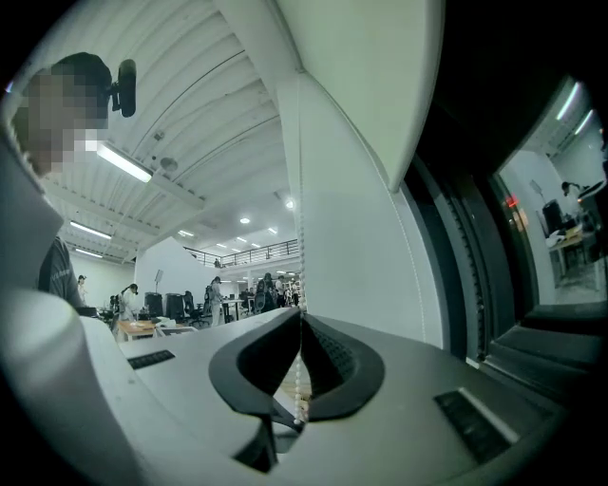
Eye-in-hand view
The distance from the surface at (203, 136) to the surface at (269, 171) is 0.9 metres.
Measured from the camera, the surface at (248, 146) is 1.4 metres away.
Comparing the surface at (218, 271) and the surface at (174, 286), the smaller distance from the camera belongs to the surface at (174, 286).
